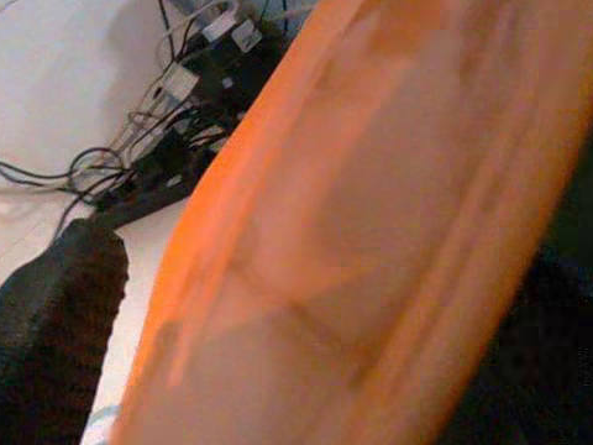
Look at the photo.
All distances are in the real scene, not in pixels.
The spot at pixel column 90, row 325 lies at a distance from the spot at pixel column 11, row 3 of about 826 millimetres.
The spot at pixel column 37, row 309 lies at a distance from the spot at pixel column 51, row 402 of about 13 millimetres.
The spot at pixel column 72, row 256 lies at a distance from the spot at pixel column 512, row 319 of about 73 millimetres.
The distance from the camera to the spot at pixel column 72, row 256 is 81 millimetres.
The spot at pixel column 11, row 3 appears at a camera distance of 708 millimetres.
From the viewpoint of this photo, the spot at pixel column 51, row 402 is 66 millimetres away.
The distance between the camera and the spot at pixel column 90, row 325 comes out to 79 millimetres.
